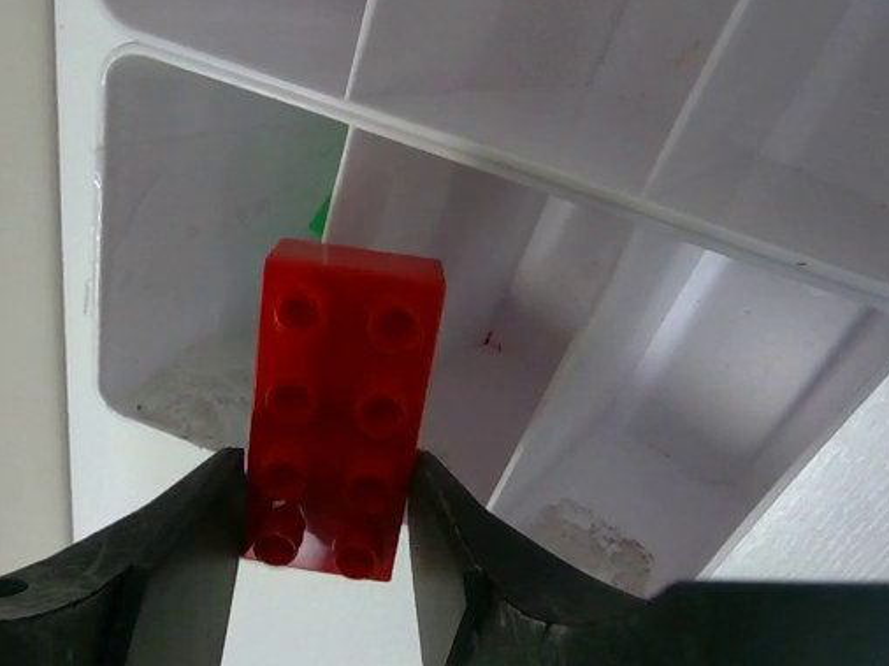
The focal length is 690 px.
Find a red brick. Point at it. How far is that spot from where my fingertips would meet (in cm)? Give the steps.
Where the fingertips would meet: pixel (323, 468), depth ~ 14.9 cm
Red brick: pixel (345, 387), depth ~ 13.0 cm
Forward = object depth - fingertip depth = 13.0 - 14.9 = -1.9 cm
Right of the fingertips ~ 0.5 cm
Down from the fingertips ~ -1.8 cm
Distance = sqrt(forward**2 + right**2 + down**2) = sqrt((-1.9)**2 + 0.5**2 + (-1.8)**2) = 2.7 cm
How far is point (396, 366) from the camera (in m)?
0.128
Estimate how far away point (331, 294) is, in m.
0.123
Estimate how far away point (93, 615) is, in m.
0.069
